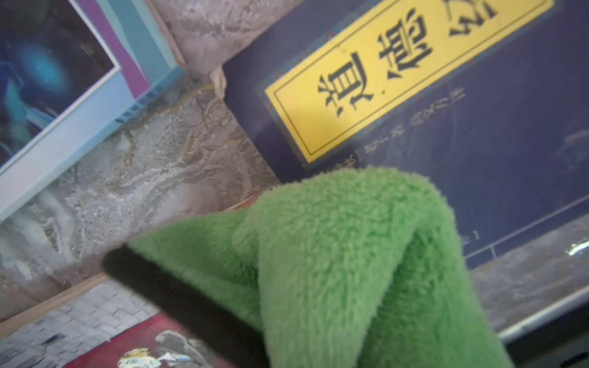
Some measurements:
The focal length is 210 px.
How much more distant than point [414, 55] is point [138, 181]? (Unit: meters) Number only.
0.026
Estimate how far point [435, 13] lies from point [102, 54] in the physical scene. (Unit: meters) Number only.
0.125
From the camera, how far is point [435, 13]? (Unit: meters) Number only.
0.070
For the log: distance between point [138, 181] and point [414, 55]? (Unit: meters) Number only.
0.128
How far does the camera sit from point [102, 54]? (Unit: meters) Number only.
0.082
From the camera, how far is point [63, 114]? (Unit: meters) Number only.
0.089
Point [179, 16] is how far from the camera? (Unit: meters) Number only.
0.081
